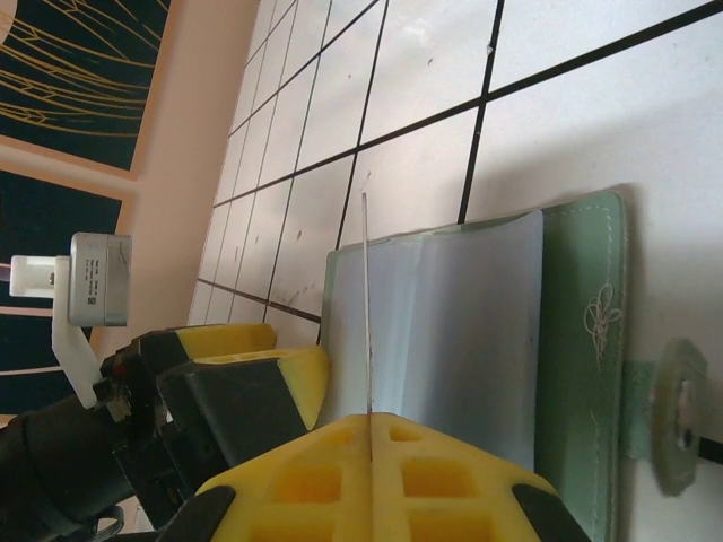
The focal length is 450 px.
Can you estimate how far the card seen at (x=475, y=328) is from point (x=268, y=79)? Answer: Around 43.8 cm.
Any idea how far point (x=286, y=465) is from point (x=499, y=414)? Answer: Around 7.2 cm.
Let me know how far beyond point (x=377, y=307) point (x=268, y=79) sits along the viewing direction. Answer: Around 29.2 cm.
